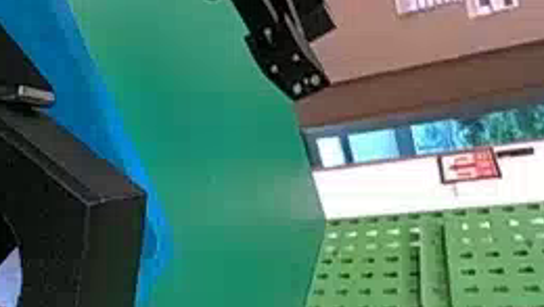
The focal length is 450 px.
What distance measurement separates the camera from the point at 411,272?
980 mm

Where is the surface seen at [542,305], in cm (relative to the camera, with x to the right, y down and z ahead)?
(46.7, 26.5, 82.2)

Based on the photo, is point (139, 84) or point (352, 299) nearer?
point (139, 84)

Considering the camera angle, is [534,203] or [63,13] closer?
[63,13]

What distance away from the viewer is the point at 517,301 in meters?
0.844

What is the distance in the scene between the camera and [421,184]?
1435 mm

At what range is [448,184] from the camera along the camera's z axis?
1406 millimetres

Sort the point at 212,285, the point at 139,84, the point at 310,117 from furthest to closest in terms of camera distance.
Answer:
the point at 310,117 > the point at 212,285 > the point at 139,84

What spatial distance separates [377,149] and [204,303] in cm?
324.2

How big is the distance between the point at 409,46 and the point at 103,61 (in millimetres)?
2095

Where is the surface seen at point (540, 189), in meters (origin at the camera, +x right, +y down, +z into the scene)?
(0.709, 0.094, 1.254)

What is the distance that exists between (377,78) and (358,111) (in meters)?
0.212

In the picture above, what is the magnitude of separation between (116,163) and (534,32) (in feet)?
7.786

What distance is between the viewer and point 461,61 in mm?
2327

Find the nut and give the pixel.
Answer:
[111, 268]

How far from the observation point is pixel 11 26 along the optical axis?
30.2 cm

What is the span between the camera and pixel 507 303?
847 millimetres

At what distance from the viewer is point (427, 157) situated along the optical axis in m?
1.561
